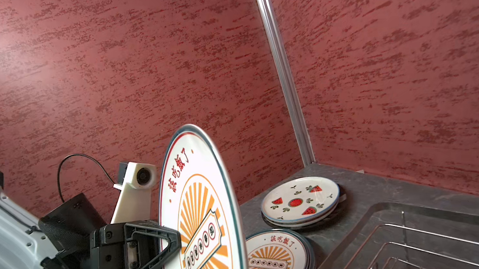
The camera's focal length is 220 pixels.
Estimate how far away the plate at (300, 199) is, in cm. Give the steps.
Actual size ≈ 20.6 cm
Opposite edges: (262, 212), (339, 188)
Size in the image = sqrt((339 - 262)^2 + (212 - 188)^2) = 81 px
Distance from the camera = focal length * actual size / size in the image = 220 * 20.6 / 81 = 56.0 cm
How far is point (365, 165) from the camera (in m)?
0.67
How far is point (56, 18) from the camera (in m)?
0.59
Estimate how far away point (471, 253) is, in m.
0.34
